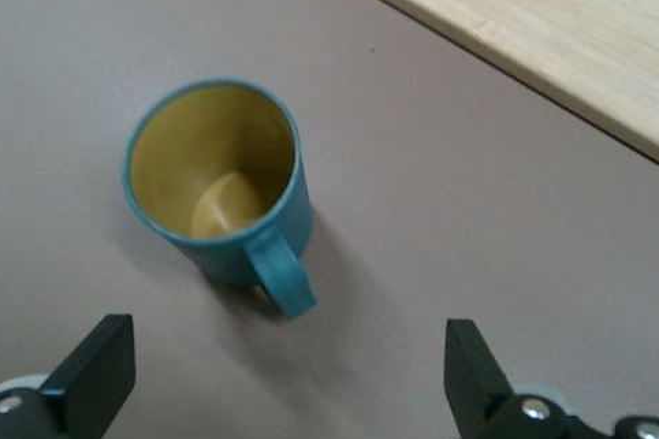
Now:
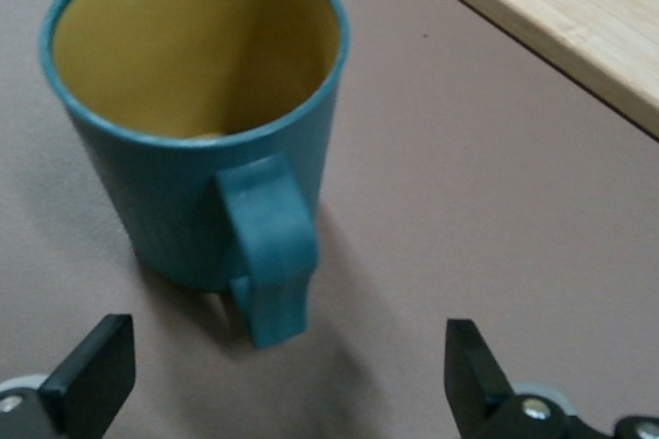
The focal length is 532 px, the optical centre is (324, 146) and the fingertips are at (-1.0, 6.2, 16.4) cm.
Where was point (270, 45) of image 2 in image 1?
[255, 125]
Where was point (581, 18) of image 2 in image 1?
[491, 12]
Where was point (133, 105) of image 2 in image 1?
[176, 175]
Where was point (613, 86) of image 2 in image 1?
[519, 69]
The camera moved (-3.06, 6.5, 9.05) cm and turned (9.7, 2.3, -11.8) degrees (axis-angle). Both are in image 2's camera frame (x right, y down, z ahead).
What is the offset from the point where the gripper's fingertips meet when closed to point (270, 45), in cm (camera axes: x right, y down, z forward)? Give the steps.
In image 1: (255, 125)
Lens distortion: small
With the camera's turn undone = (255, 125) rotated by (-9.7, -2.3, 11.8) degrees = (229, 199)
Shift in y = 199 - 45 = 154 px
Pixels from centre = 199 - 146 = 53 px
Depth = (focal length · move down - pixels from centre · move ahead) / shift = (532 · 6.5 - 53 · 9.05) / 154 = (3458 - 479.65) / 154 = 2978.35 / 154 = 19.3 cm
Right of the camera = (x - centre x) · depth / focal length = (270 - 324) · 19.3 / 532 = -2.0 cm
Down from the camera = (y - centre y) · depth / focal length = (45 - 146) · 19.3 / 532 = -3.7 cm
Offset = (right, down, depth) - fingertips = (-2.0, -3.7, 19.3) - (-1.0, 6.2, 16.4) = (-1.0, -9.9, 2.9) cm
Between the fingers? no
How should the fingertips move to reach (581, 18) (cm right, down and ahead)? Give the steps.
In image 1: (491, 12)
Lens distortion: small
With the camera's turn undone = (491, 12) rotated by (-9.7, -2.3, 11.8) degrees = (478, 138)
Shift in y = 138 - 18 = 120 px
Pixels from centre = 138 - 146 = -8 px
Depth = (focal length · move down - pixels from centre · move ahead) / shift = (532 · 6.5 - (-8) · 9.05) / 120 = (3458 - (-72.4)) / 120 = 3530.4 / 120 = 29.4 cm
Right of the camera ≈ 14.4 cm
Down from the camera ≈ -7.2 cm
Offset = (right, down, depth) - fingertips = (14.4, -7.2, 29.4) - (-1.0, 6.2, 16.4) = (15.4, -13.4, 13.0) cm
Between the fingers? no
